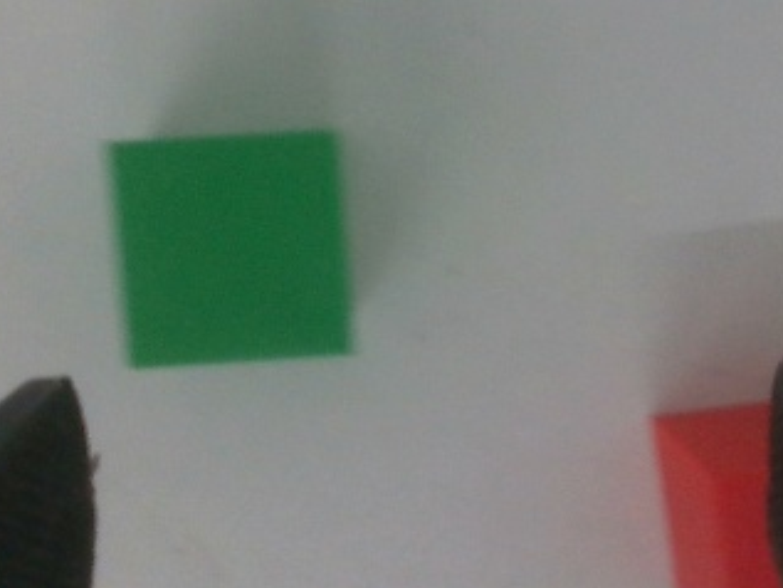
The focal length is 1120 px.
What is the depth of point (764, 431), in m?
0.265
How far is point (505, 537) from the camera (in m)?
0.288
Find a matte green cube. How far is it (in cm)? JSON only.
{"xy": [230, 201], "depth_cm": 23.5}
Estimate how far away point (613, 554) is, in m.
0.288
